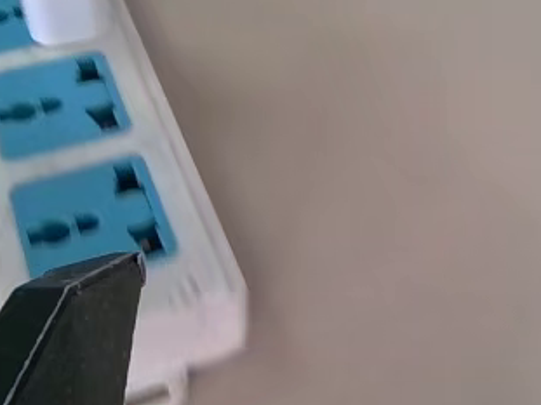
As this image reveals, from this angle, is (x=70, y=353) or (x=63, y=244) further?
(x=63, y=244)

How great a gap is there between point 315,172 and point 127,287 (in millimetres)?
125

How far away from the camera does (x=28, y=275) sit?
0.158 meters

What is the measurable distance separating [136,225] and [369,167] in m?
0.083

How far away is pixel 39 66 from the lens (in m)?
0.197

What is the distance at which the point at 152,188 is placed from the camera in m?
0.174

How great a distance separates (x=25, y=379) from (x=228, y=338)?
0.104 meters

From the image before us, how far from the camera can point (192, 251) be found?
0.540 ft

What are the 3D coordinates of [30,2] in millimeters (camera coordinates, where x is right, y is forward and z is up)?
(-66, 193, 56)

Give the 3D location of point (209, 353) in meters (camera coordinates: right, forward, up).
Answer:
(-0.015, 0.169, -0.037)

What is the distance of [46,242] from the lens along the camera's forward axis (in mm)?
166

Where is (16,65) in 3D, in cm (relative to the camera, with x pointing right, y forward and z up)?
(-7.2, 19.7, 3.9)

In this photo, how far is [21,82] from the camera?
193 mm

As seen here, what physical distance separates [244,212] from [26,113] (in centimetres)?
6.7

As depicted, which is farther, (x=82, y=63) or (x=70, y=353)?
(x=82, y=63)

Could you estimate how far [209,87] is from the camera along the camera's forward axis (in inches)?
9.22

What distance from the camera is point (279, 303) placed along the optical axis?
7.46 inches

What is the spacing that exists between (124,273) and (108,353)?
0.041 ft

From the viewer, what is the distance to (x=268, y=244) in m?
0.200

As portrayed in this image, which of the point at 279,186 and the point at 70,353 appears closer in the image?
the point at 70,353

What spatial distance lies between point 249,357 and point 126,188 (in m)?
0.055
